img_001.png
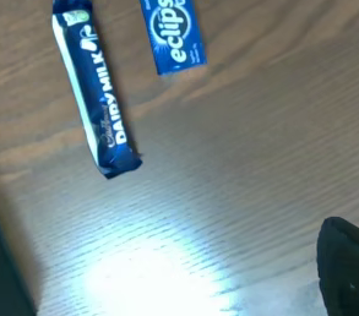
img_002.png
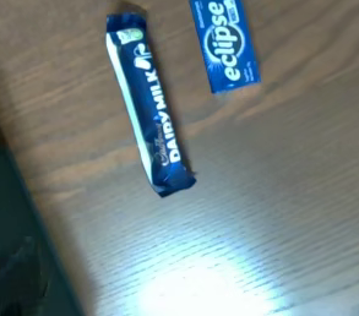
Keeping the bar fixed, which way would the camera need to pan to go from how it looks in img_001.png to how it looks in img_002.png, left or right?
left
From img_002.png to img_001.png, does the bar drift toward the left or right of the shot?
left
